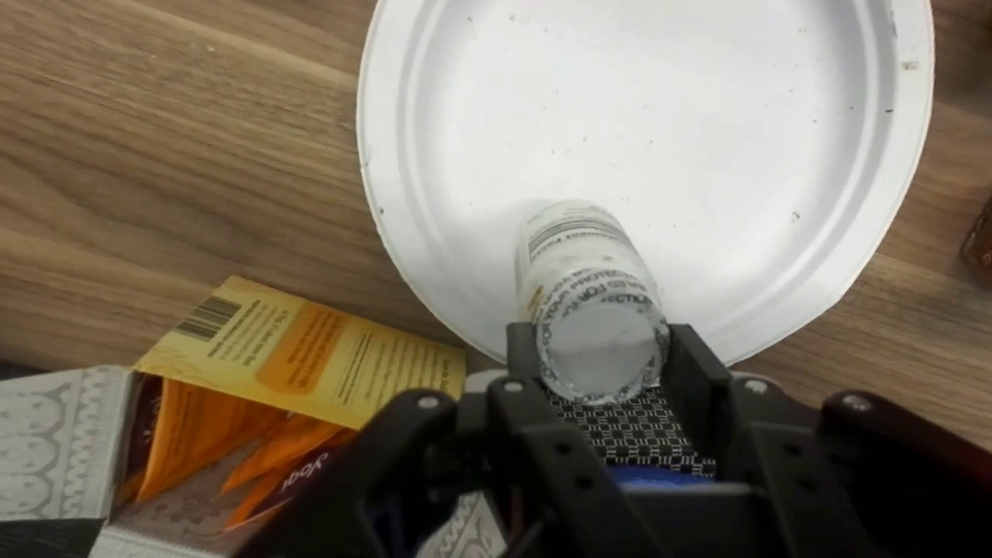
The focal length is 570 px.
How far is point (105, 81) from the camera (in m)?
0.222
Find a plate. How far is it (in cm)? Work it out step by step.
Location: (658, 101)
Opposite edges: (363, 182), (910, 182)
Apparent size = 910 - 363 = 547 px
True size ≈ 21.5 cm
Distance from the camera = focal length * true size / apparent size = 570 * 21.5 / 547 = 22.4 cm
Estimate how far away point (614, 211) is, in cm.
24.6
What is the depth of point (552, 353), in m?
0.169
